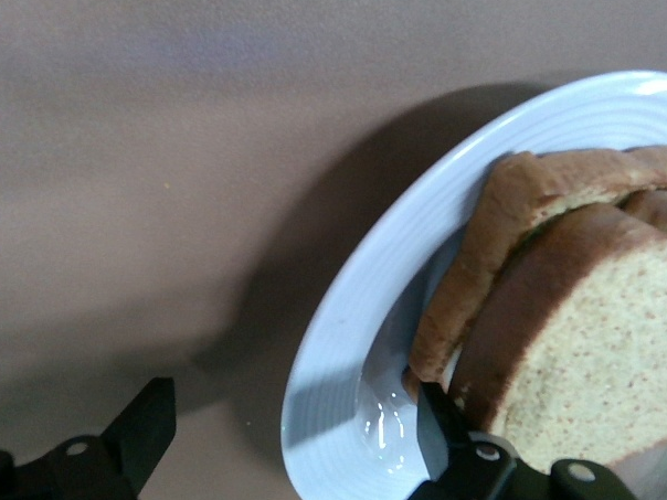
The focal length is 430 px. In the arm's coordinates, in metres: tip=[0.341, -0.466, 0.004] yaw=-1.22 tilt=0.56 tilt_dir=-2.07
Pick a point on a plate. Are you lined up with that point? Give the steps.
Plate: pixel (348, 418)
Spot straight below the gripper: (296, 405)
Gap right in the picture ≈ 0.016 m
Gap up in the picture ≈ -0.002 m
Picture right, in the arm's axes = (cos(yaw), sin(yaw)) = (cos(-1.22), sin(-1.22)) = (0.344, -0.939)
Picture up, in the arm's axes = (-sin(yaw), cos(yaw)) = (0.939, 0.344)
Move = gap right × picture right + gap up × picture up = 0.016 × (0.344, -0.939) + (-0.002) × (0.939, 0.344) = (0.004, -0.016) m
New position = tip + move = (0.341, -0.466) + (0.004, -0.016) = (0.345, -0.482) m
Length of the move = √(0.004² + (-0.016)²) = 0.016 m
Lined up (within 0.02 m)? 0.016 < 0.02, so yes
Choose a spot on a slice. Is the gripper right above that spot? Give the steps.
Slice: pixel (564, 371)
Spot straight below the gripper: (296, 405)
Gap right in the picture ≈ 0.063 m
Gap up in the picture ≈ 0.042 m
Picture right, in the arm's axes = (cos(yaw), sin(yaw)) = (cos(-1.22), sin(-1.22)) = (0.344, -0.939)
Picture up, in the arm's axes = (-sin(yaw), cos(yaw)) = (0.939, 0.344)
Move = gap right × picture right + gap up × picture up = 0.063 × (0.344, -0.939) + 0.042 × (0.939, 0.344) = (0.061, -0.045) m
New position = tip + move = (0.341, -0.466) + (0.061, -0.045) = (0.402, -0.511) m
Length of the move = √(0.061² + (-0.045)²) = 0.076 m
Lined up (within 0.02 m)? 0.076 ≥ 0.02, so no
